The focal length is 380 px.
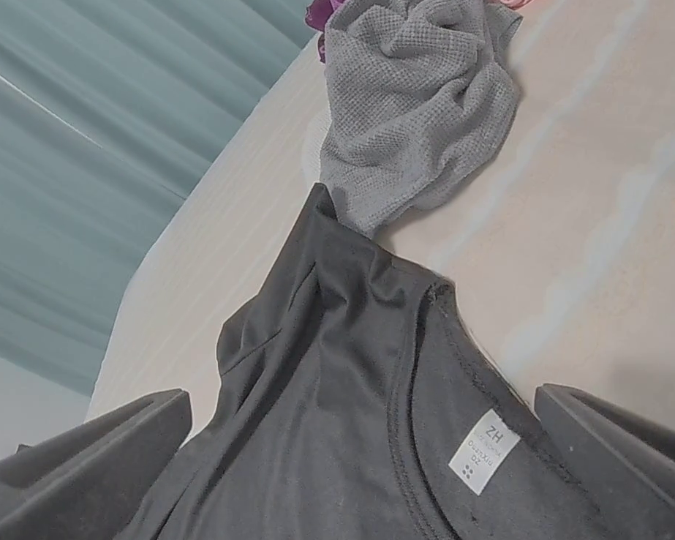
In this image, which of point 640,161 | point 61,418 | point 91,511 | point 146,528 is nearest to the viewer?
point 91,511

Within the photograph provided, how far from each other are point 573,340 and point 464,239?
0.291ft

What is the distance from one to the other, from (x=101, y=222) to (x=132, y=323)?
0.86m

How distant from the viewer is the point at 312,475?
0.701 ft

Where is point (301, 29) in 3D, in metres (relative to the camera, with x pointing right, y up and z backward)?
(-0.139, 0.868, -1.209)

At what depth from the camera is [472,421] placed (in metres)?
0.16

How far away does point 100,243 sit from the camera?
1.60 meters

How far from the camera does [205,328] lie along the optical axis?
18.65 inches

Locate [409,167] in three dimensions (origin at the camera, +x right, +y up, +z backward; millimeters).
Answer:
(43, 61, -219)

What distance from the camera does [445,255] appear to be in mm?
221

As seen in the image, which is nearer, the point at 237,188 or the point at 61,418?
the point at 237,188

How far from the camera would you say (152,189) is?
1.48 metres

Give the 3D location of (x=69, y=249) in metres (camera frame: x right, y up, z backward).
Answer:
(-1.276, 0.057, -1.599)

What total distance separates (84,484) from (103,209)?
1.77 m

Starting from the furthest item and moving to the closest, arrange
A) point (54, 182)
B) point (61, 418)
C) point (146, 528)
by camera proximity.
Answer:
1. point (61, 418)
2. point (54, 182)
3. point (146, 528)

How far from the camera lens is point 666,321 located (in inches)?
4.52

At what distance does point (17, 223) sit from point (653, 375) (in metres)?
2.12

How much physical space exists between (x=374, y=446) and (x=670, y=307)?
15.0 cm

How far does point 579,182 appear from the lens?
16.7 centimetres

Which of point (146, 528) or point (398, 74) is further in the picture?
point (146, 528)

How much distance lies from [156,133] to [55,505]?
1564 millimetres

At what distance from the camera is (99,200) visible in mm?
1472
